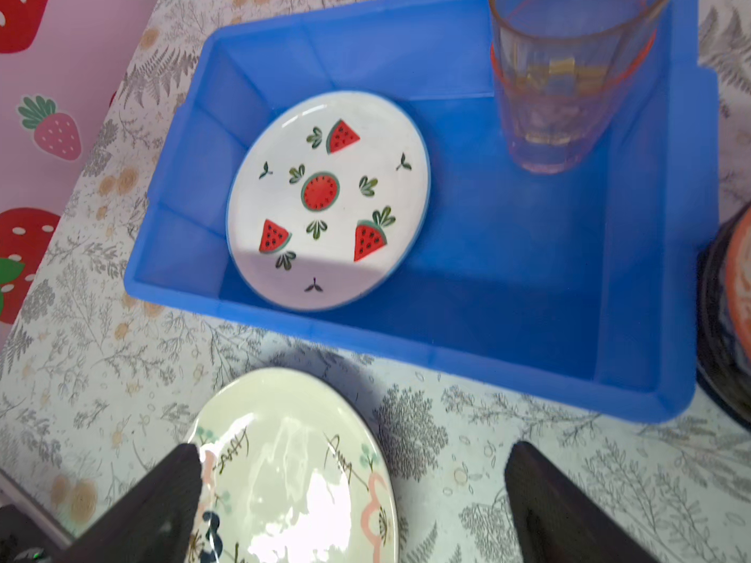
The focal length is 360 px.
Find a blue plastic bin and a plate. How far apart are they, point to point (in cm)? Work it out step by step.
Blue plastic bin: at (538, 297), depth ≈ 26.2 cm
Plate: at (333, 179), depth ≈ 34.9 cm
Difference across the image ≈ 18.4 cm
Depth difference = 34.9 - 26.2 = 8.7 cm
Total distance = sqrt(difference across the image^2 + depth difference^2) = sqrt(18.4^2 + 8.7^2) = 20.4 cm
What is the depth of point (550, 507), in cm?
7.5
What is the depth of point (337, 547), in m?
0.253
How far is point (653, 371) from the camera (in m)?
0.160
